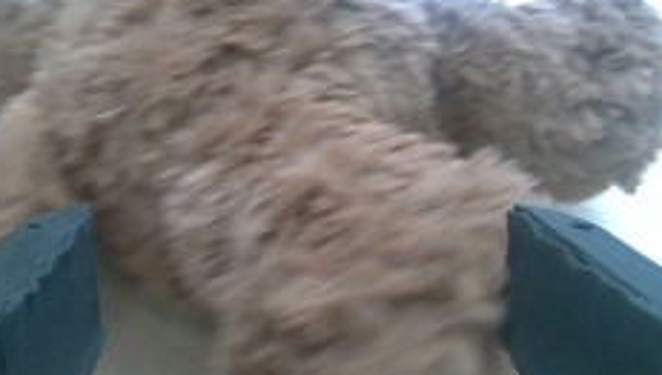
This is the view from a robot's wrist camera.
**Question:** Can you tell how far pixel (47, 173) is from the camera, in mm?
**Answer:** ~186 millimetres

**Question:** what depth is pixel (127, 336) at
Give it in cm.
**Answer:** ~21.5 centimetres

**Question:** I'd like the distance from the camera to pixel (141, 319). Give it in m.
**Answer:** ~0.222 metres

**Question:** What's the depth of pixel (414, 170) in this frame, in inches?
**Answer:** ~6.0 inches

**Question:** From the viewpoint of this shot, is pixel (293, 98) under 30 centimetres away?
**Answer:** yes

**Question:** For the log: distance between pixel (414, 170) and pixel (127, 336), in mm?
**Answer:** ~125 millimetres

